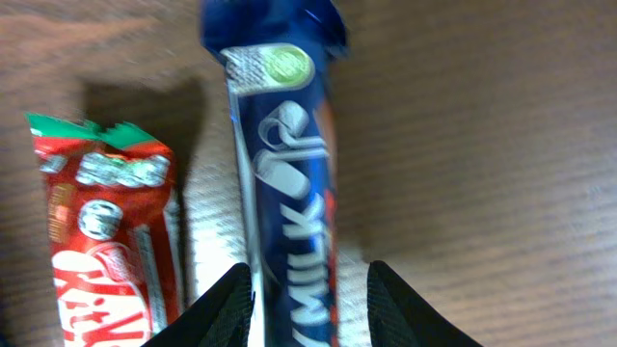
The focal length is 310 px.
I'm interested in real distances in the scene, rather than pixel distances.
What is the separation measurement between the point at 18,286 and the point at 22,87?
6.9cm

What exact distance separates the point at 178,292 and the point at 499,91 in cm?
11.9

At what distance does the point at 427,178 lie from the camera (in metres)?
0.100

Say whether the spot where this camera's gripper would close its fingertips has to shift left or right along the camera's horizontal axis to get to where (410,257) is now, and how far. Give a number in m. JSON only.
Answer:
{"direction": "right", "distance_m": 0.035}

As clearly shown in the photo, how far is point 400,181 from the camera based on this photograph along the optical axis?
100 mm

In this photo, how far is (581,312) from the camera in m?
0.107

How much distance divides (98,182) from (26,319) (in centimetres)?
7.7

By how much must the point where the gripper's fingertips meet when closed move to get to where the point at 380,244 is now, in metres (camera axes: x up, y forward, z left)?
(0.011, 0.009, -0.025)

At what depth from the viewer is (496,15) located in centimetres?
9.1

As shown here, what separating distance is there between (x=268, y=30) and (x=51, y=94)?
3.03 inches

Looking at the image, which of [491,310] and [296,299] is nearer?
[296,299]

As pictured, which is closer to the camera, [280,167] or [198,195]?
[280,167]

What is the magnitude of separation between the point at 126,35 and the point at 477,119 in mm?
111

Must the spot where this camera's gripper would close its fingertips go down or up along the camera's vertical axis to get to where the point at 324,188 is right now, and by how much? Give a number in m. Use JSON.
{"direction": "up", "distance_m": 0.031}

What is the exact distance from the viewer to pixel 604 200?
100 mm

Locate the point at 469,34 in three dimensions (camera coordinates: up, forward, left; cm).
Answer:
(4.1, 9.2, -4.9)

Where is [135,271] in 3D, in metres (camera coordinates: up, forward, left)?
(-0.027, 0.084, 0.046)

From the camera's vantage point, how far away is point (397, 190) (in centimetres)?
10.1

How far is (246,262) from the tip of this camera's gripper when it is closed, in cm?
2.3

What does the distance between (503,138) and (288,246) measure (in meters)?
0.076

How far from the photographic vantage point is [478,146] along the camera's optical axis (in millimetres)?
98

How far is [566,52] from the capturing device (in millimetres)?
93

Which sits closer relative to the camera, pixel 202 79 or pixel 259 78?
pixel 259 78

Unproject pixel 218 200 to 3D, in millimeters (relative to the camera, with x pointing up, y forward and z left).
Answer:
(-9, 102, 29)

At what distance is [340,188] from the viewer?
101 mm
